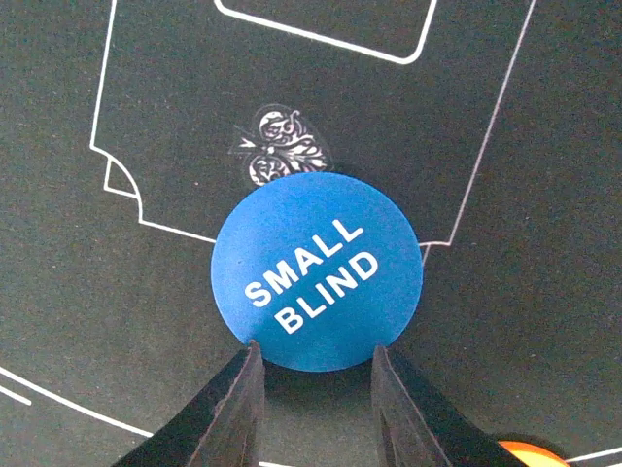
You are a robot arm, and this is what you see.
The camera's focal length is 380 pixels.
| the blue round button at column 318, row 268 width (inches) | 2 |
